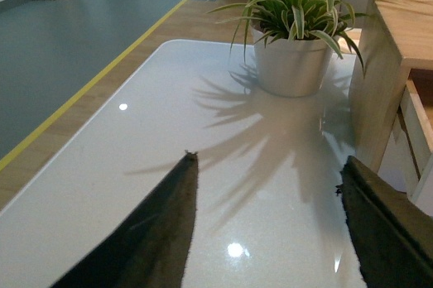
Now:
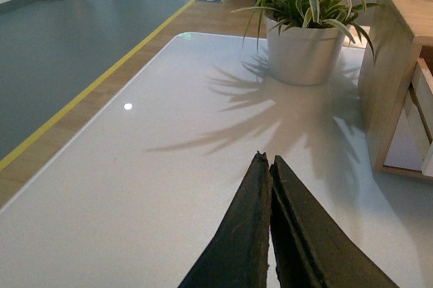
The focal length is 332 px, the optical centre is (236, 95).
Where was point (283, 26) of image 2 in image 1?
[269, 38]
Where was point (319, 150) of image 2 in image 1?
[307, 169]
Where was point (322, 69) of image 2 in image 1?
[311, 80]
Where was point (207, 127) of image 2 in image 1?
[191, 144]
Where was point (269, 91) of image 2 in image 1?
[257, 104]
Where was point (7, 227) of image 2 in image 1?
out of view
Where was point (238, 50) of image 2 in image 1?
[226, 59]
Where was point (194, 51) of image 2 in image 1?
[181, 60]
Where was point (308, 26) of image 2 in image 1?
[294, 38]
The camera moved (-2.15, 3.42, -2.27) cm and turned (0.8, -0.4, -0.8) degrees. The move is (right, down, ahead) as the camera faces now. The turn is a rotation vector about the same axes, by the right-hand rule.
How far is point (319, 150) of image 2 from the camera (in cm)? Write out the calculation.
Match in image 1: (307, 169)
Lens distortion: small
Without the rotation = (307, 169) rotated by (-0.8, 0.4, 0.8) degrees = (309, 175)
Disparity in y = 175 - 150 = 25 px
Pixels from centre = 175 - 95 = 80 px
Depth = (focal length × move down - pixels from centre × move ahead) / disparity = (332 × 3.42 - 80 × (-2.27)) / 25 = (1135.44 - (-181.6)) / 25 = 1317.04 / 25 = 52.7 cm
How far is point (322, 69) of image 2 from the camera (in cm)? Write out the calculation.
Match in image 1: (311, 80)
Lens distortion: small
Without the rotation = (311, 80) rotated by (-0.8, 0.4, 0.8) degrees = (314, 86)
Disparity in y = 86 - 69 = 17 px
Pixels from centre = 86 - 95 = -9 px
Depth = (focal length × move down - pixels from centre × move ahead) / disparity = (332 × 3.42 - (-9) × (-2.27)) / 17 = (1135.44 - 20.43) / 17 = 1115.01 / 17 = 65.6 cm
